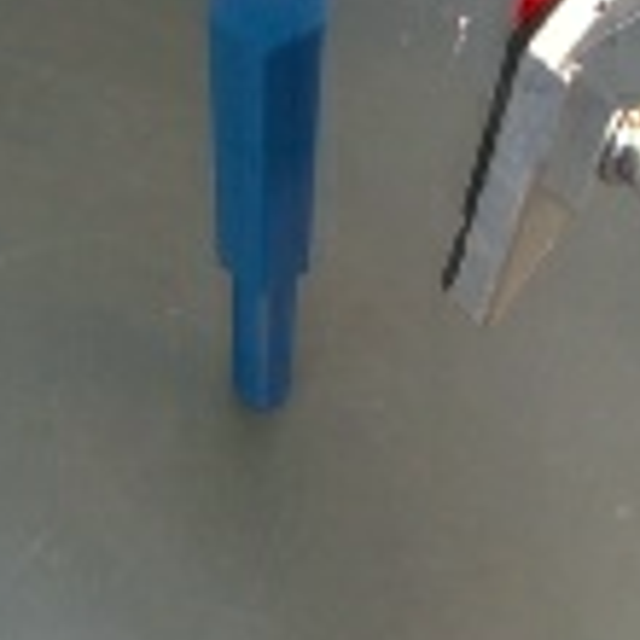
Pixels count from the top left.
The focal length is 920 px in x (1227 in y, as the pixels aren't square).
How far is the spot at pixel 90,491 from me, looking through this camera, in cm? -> 22.1 centimeters
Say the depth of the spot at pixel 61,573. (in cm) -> 21.2 centimeters
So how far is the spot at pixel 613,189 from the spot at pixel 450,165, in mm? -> 47 millimeters
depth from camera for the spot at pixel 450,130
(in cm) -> 28.0 centimeters
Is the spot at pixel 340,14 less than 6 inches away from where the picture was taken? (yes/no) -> no
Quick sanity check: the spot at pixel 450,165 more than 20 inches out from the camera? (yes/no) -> no
